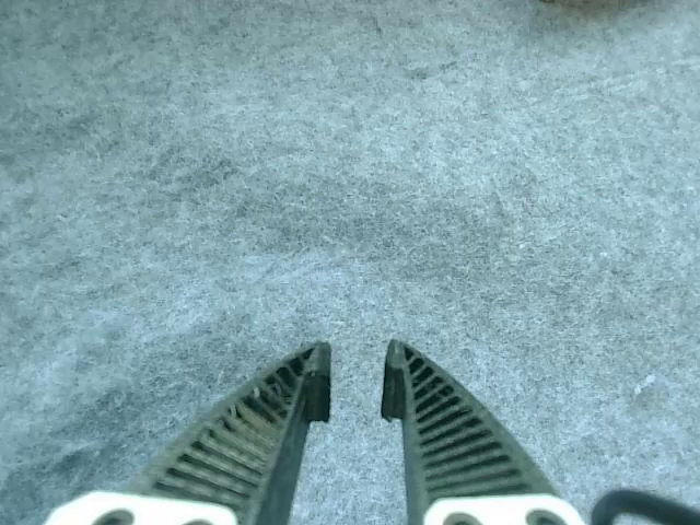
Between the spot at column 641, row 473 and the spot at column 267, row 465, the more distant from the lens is the spot at column 641, row 473.
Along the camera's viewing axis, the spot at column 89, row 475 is 190mm out.
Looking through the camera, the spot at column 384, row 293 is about 230mm away.
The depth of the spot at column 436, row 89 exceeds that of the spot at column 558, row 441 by 60mm.
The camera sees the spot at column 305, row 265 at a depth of 230mm.
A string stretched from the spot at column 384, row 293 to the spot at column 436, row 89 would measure 124mm.
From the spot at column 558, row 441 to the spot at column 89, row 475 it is 192mm.
